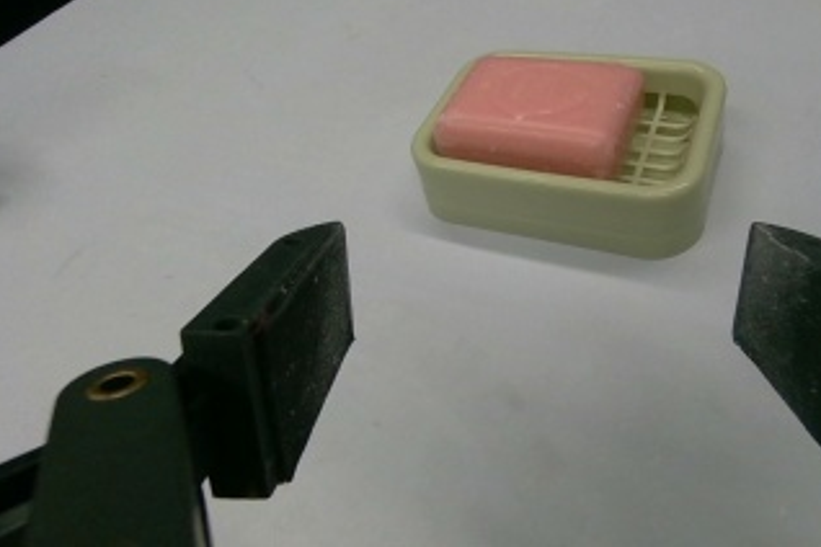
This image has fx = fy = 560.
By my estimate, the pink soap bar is 219 mm from the camera.
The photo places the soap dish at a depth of 205 mm.
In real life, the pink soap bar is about 76 mm long.
